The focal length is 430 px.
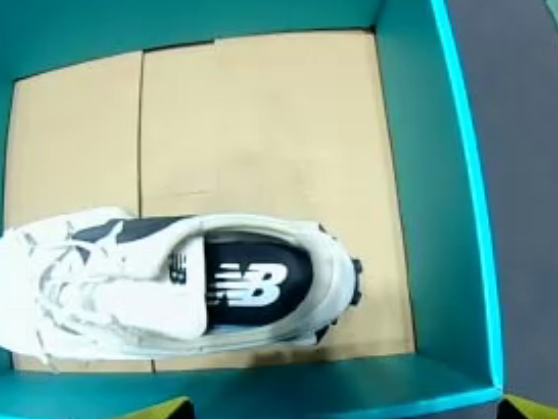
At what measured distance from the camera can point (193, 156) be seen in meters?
0.351

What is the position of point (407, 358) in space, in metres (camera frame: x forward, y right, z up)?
(0.294, 0.093, -0.109)

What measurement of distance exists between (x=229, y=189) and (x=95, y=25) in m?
0.184

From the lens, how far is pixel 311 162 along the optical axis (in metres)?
0.349

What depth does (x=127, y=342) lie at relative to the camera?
0.228m

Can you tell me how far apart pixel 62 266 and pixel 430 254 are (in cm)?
24.1

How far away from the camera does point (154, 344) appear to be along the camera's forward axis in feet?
0.759

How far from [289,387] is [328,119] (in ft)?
0.705

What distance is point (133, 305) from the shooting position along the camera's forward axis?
23.9 cm

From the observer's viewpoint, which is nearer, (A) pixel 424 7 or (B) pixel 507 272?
(A) pixel 424 7

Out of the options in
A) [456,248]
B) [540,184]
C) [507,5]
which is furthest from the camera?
[507,5]

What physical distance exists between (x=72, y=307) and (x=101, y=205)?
0.410 feet

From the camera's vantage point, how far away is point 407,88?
11.49 inches

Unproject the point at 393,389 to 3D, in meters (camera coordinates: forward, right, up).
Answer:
(0.215, 0.060, -0.098)

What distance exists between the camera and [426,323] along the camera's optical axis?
0.289 metres

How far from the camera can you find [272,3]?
32.5 cm

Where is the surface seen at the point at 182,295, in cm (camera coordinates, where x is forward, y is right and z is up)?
(23.7, -5.5, -4.7)

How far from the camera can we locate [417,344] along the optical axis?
0.313 m

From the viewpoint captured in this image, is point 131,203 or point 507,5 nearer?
point 131,203

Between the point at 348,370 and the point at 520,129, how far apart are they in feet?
0.892

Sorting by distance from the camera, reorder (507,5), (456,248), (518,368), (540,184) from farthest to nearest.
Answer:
(507,5) > (540,184) > (518,368) > (456,248)

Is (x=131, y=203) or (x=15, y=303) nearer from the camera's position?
(x=15, y=303)

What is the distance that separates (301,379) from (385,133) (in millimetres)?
209
